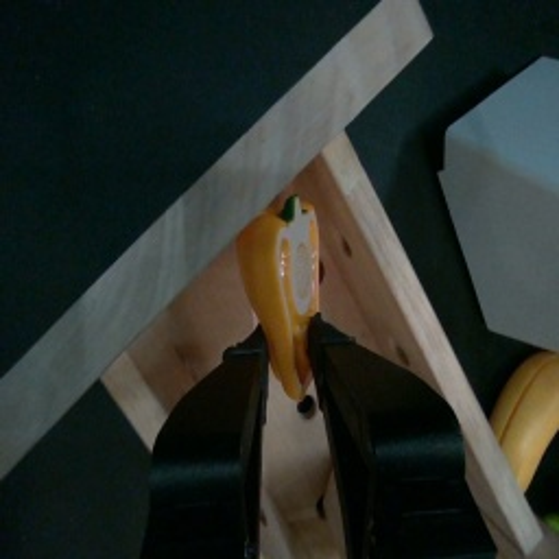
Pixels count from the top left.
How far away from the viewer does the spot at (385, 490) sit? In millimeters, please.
71 millimeters

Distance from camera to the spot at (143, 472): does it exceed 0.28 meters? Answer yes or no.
no

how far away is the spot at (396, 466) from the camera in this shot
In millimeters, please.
71 millimeters

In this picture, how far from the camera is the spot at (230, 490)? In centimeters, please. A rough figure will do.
7 centimeters

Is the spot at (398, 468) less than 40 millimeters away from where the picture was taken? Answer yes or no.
no

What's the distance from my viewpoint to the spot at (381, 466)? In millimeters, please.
71 millimeters

